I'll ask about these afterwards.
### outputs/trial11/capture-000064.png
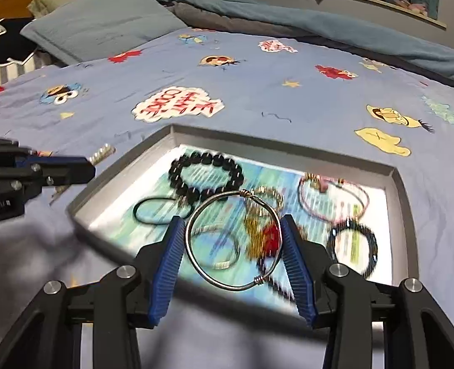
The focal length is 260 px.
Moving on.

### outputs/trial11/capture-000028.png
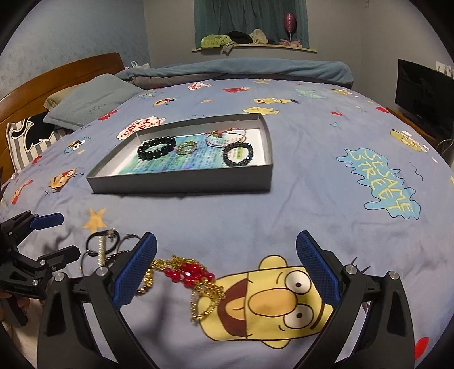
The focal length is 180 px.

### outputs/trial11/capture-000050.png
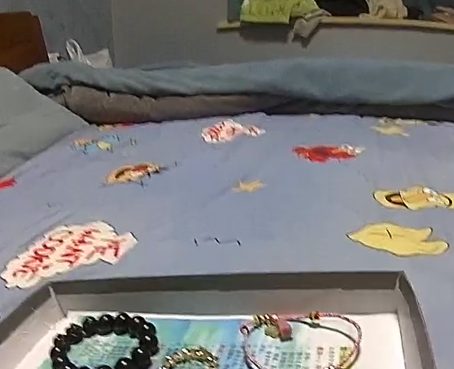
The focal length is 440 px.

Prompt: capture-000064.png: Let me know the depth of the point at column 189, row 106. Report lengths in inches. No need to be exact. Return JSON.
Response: {"estimate_in": 17}

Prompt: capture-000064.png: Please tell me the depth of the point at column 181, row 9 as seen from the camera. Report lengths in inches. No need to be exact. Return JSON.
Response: {"estimate_in": 42}

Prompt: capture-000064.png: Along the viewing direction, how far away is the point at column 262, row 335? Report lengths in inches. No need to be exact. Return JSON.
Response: {"estimate_in": 6}

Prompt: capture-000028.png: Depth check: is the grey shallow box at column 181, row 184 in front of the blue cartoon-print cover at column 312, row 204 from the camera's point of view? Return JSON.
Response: {"estimate": false}

